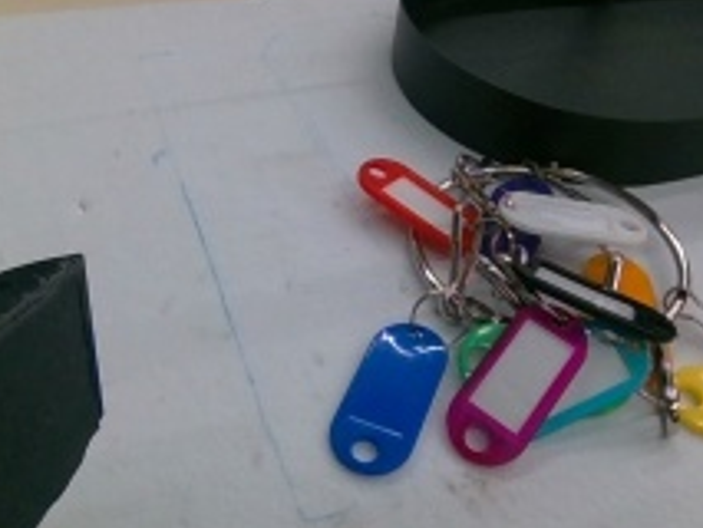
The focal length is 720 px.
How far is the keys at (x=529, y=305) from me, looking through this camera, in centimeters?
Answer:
19.6 centimeters
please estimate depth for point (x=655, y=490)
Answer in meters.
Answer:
0.182 meters
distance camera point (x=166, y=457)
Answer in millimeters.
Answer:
177 millimeters
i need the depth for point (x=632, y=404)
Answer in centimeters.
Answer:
19.9 centimeters
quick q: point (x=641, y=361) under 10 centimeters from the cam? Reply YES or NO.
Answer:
NO
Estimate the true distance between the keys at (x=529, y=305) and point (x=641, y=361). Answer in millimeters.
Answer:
32 millimeters
